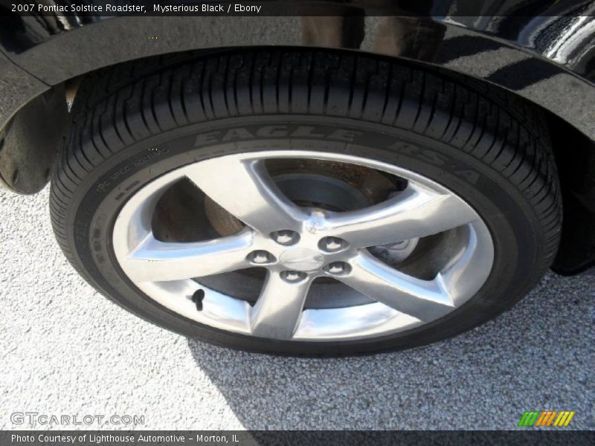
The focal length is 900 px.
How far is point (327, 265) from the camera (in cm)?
126.6
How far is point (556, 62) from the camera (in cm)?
96.6
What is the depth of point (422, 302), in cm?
129.1
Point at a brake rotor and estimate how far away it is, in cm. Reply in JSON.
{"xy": [316, 189], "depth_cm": 127.4}
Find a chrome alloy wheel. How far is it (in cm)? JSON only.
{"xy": [306, 254], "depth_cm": 123.6}
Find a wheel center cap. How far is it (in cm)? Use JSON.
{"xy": [301, 259], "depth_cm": 124.7}
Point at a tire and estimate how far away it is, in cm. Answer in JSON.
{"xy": [325, 120], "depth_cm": 104.9}
